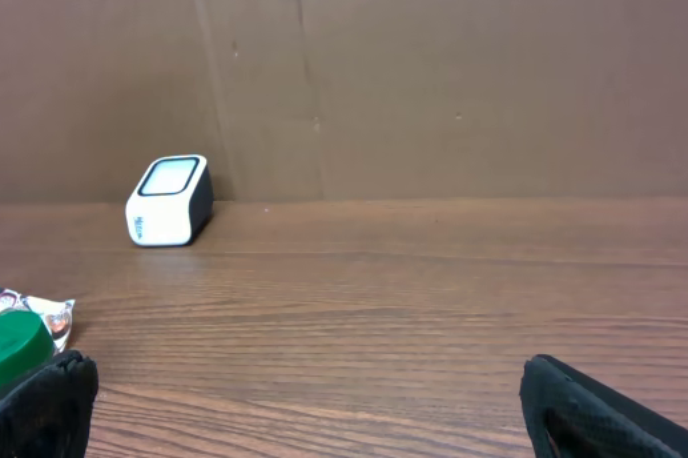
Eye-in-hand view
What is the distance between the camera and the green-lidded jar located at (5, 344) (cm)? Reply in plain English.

Looking through the camera, the green-lidded jar located at (5, 344) is about 28.5 centimetres away.

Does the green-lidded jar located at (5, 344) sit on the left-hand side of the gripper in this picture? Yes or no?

yes

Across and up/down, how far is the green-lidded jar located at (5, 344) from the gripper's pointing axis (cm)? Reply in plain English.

To line the gripper up with the green-lidded jar located at (5, 344) in its own frame, it should move 20.8 centimetres left and 12.5 centimetres down.

